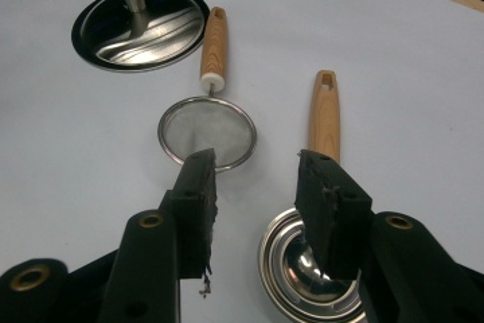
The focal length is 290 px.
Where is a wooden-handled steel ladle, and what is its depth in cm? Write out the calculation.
Location: (324, 115)
Edges: (310, 115), (340, 116)
Size in pixels = √((340 − 310)² + (116 − 115)²) = 30 px
Physical size ≈ 2.3 cm
Distance from the camera = focal length × physical size / size in pixels = 290 × 2.3 / 30 = 22.2 cm
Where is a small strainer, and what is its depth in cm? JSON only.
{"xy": [207, 132], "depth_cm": 23.8}
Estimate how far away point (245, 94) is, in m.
0.260
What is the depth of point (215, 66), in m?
0.241
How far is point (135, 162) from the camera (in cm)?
22.8
